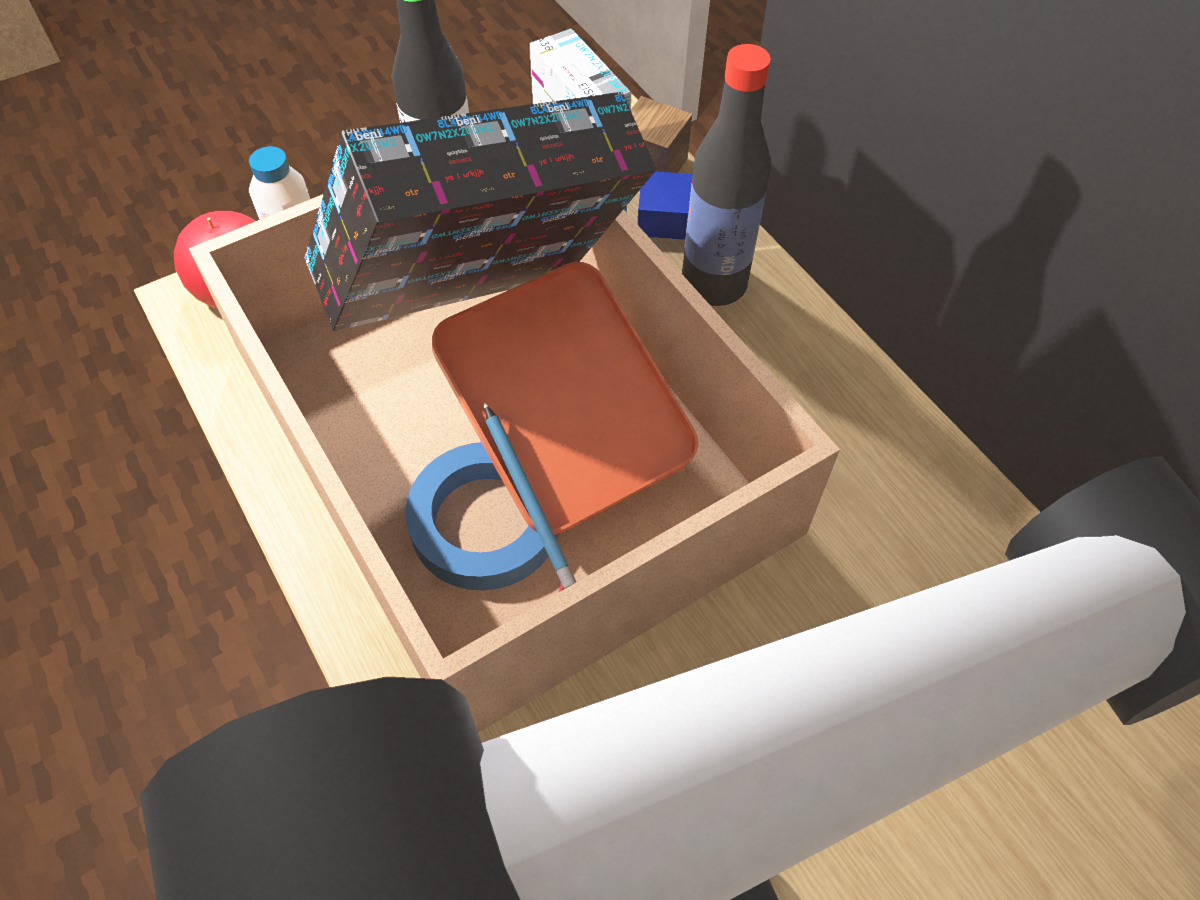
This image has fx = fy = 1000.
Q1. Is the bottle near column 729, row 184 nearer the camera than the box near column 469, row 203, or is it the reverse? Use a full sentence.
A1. Of the box near column 469, row 203 and the bottle near column 729, row 184, the one nearer the lens is the box.

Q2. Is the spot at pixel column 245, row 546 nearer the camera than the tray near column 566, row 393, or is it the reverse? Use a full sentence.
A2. Of the tray near column 566, row 393 and the spot at pixel column 245, row 546, the one nearer the lens is the tray near column 566, row 393.

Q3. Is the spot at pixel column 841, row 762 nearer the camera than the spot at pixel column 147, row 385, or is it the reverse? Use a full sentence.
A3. Of the spot at pixel column 147, row 385 and the spot at pixel column 841, row 762, the one nearer the lens is the spot at pixel column 841, row 762.

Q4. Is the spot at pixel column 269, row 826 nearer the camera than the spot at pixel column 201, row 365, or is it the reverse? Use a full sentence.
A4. Of the spot at pixel column 201, row 365 and the spot at pixel column 269, row 826, the one nearer the lens is the spot at pixel column 269, row 826.

